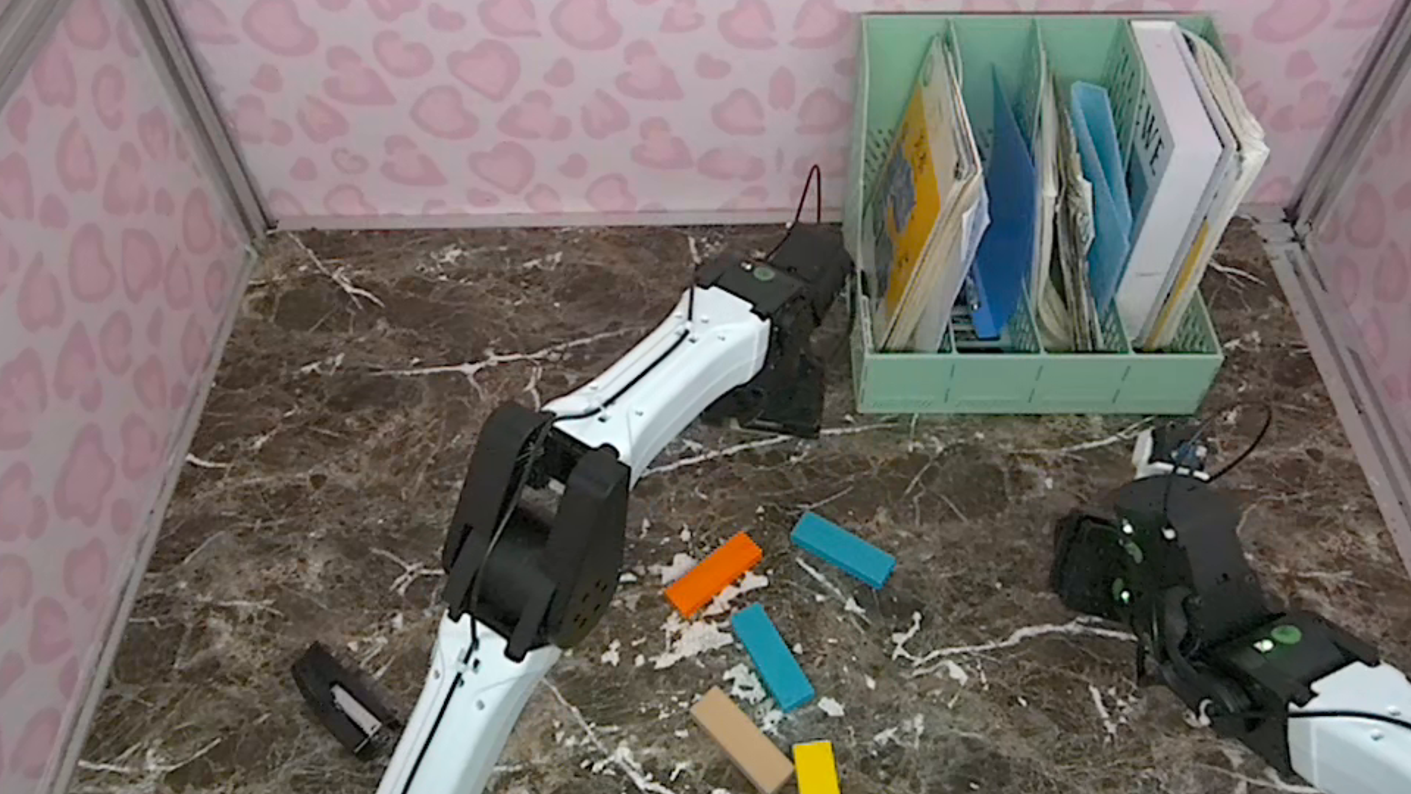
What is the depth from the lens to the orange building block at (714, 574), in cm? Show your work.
Edge pixels: (672, 606), (755, 541)
Real size: about 9.2 cm
Size in pixels = sqrt((755 - 672)^2 + (606 - 541)^2) = 105 px
Focal length: about 1100 px
Distance from the camera = focal length * real size / size in pixels = 1100 * 9.2 / 105 = 96.4 cm
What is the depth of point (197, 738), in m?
0.877
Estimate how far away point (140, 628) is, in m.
0.939
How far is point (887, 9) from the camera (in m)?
1.077
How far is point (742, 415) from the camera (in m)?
0.937
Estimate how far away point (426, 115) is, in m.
1.168
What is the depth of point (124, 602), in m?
0.999
